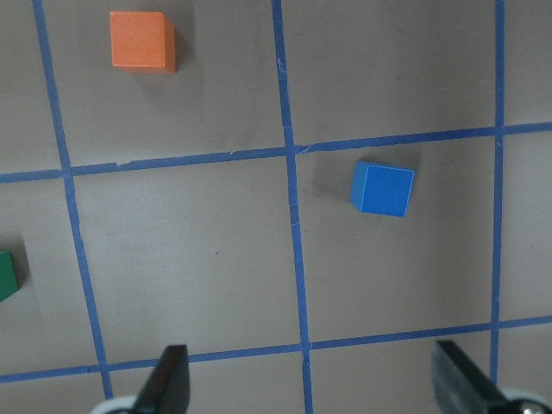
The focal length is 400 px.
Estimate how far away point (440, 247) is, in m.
0.47
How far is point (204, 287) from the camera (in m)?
0.47
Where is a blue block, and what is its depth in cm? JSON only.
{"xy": [382, 187], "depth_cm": 40.7}
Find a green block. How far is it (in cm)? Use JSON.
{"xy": [9, 282], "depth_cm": 44.4}
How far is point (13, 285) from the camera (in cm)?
45.2
